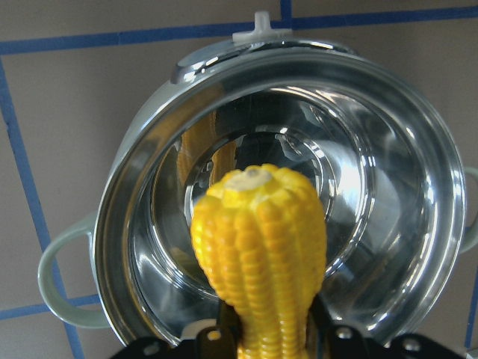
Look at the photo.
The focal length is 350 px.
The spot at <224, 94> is 12.7 centimeters above the table.
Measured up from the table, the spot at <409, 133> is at 11.9 centimeters.
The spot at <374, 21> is 0.0 centimeters above the table.
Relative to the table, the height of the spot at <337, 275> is 7.1 centimeters.
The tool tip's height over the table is 18.8 centimeters.
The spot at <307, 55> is 12.7 centimeters above the table.
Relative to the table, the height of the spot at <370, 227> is 7.2 centimeters.
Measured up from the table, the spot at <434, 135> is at 13.0 centimeters.
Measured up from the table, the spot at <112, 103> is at 0.0 centimeters.
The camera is 31.9 centimeters above the table.
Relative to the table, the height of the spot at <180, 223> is 4.8 centimeters.
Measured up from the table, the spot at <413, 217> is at 10.8 centimeters.
